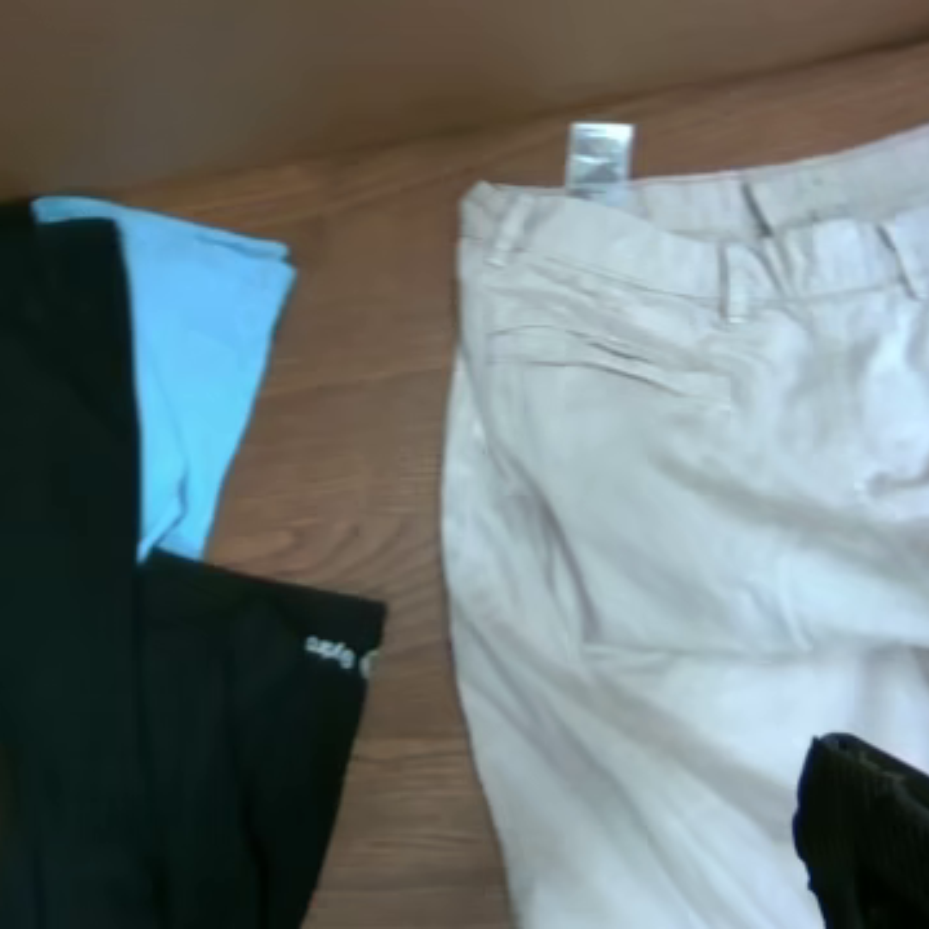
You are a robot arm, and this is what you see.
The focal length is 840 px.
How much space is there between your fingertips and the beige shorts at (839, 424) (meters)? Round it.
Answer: Around 0.45 m to the beige shorts at (839, 424).
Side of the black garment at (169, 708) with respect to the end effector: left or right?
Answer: Looks like left.
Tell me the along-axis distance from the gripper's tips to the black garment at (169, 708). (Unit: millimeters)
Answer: 290 mm or so.
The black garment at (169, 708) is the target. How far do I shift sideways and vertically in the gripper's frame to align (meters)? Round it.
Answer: It's 0.13 m left and 0.26 m down in the gripper's frame.
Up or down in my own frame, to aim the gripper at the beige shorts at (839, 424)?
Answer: To aim directly at the beige shorts at (839, 424), the end effector must shift, in its own frame, down.
